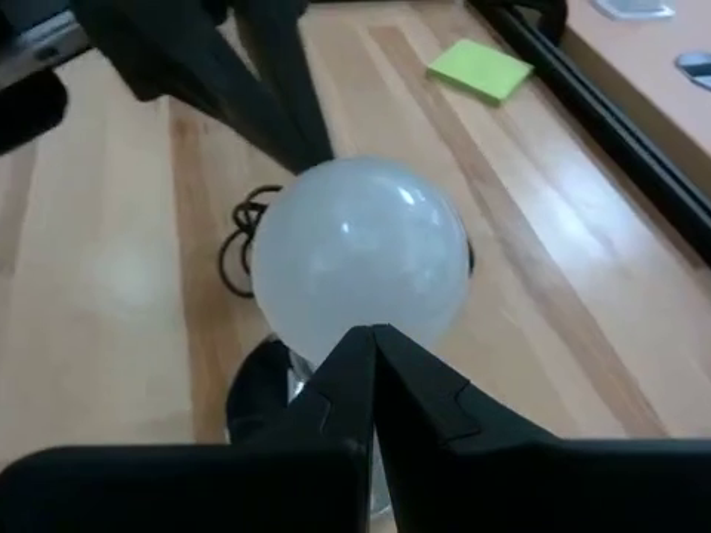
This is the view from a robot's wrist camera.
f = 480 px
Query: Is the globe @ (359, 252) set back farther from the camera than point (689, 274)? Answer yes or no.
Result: No
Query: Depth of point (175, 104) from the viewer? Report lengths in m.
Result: About 0.375 m
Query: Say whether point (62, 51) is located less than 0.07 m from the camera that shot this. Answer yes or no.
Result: No
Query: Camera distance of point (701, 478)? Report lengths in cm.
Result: About 3.7 cm
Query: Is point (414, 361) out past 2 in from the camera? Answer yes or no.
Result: Yes
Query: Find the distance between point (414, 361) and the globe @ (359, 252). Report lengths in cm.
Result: About 4.3 cm
